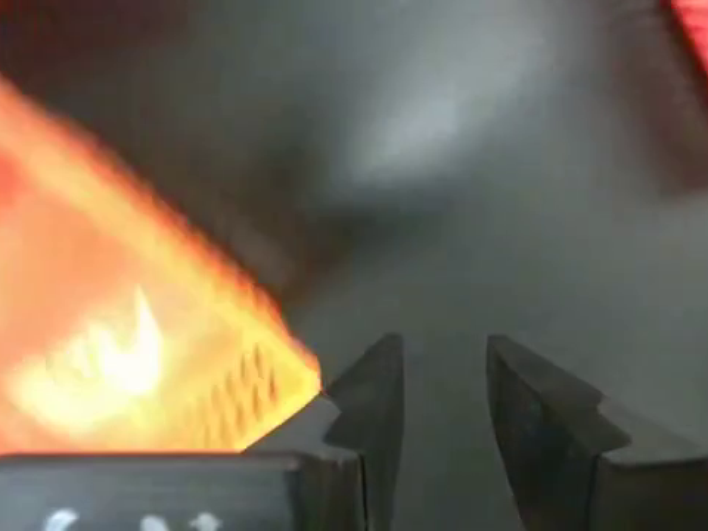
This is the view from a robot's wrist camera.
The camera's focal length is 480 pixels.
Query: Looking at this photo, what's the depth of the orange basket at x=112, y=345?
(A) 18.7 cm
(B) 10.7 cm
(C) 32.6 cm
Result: (A)
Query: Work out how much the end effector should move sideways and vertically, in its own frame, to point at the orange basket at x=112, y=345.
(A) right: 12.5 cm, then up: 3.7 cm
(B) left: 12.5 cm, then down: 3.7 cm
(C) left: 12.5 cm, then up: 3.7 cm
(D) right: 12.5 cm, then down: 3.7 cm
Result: (B)
